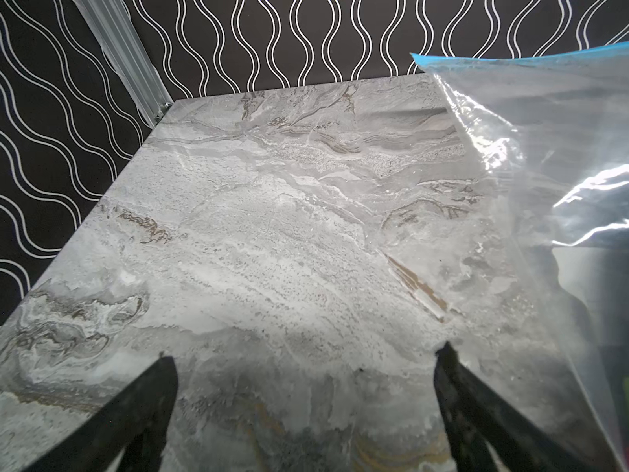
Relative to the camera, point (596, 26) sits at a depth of 33.6 cm.
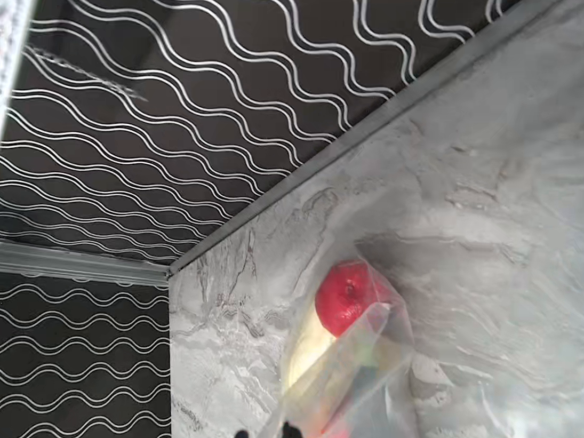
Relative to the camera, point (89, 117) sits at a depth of 37.7 cm.
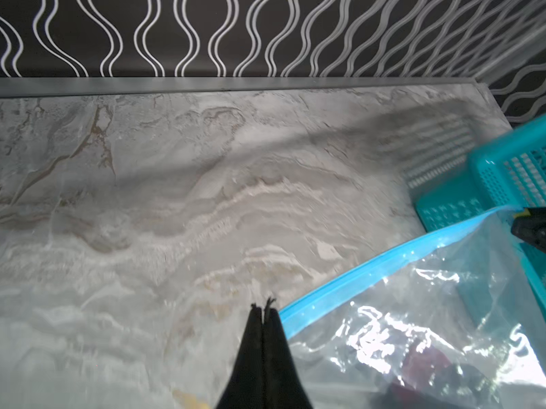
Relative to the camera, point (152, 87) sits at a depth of 26.8 cm.
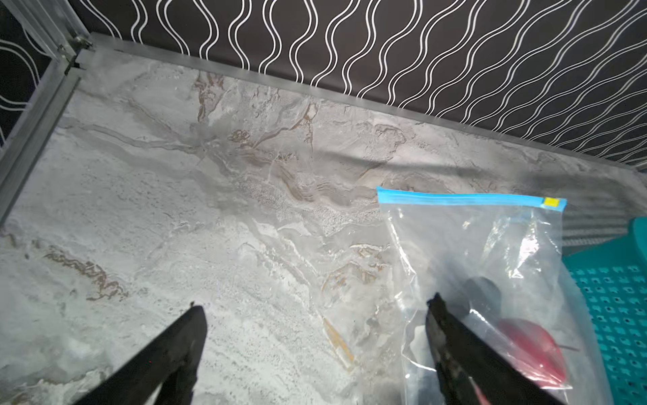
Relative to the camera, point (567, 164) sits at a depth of 46.0 cm.
